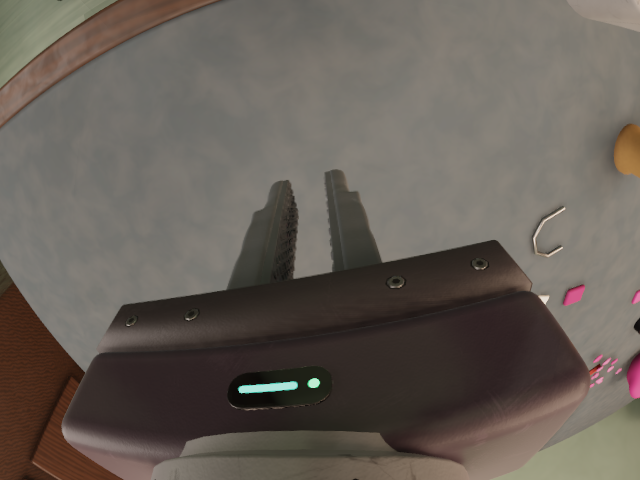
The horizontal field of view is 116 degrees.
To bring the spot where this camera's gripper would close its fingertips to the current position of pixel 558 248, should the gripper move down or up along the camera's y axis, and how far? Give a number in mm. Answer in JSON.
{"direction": "down", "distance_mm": 40}

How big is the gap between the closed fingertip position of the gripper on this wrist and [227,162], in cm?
17.3

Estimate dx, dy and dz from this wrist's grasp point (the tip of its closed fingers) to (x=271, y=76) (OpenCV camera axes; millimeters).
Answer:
(-42, -131, 91)

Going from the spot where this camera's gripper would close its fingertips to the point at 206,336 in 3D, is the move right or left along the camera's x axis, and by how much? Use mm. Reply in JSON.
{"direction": "left", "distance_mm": 20}

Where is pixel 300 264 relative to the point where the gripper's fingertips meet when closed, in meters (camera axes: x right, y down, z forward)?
(-0.019, 0.057, 0.205)

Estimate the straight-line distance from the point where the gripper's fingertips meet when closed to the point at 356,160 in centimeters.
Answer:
15.6

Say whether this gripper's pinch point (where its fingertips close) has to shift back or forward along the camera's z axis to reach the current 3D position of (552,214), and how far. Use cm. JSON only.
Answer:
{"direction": "forward", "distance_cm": 16.8}

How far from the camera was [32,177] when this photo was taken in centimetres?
30.7

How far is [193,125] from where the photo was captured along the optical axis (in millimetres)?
296

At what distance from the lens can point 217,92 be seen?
0.918 ft

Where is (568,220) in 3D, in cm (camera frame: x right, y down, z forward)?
(36.6, -2.9, 36.4)

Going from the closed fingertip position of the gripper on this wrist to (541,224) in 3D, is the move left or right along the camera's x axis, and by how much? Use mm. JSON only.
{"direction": "right", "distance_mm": 310}

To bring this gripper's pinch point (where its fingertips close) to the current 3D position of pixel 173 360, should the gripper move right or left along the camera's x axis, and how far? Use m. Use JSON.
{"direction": "left", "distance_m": 0.026}

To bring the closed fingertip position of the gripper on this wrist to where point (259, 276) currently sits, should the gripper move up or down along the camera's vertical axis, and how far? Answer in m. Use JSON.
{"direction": "down", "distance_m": 0.039}

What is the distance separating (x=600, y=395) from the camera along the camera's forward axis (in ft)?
2.498

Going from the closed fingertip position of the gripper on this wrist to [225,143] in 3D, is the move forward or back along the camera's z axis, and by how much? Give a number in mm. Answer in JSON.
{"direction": "forward", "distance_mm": 124}

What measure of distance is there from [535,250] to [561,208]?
0.238ft

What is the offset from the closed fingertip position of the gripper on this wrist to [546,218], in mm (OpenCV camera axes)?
(316, -2, 171)

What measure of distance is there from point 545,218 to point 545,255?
6.7 cm
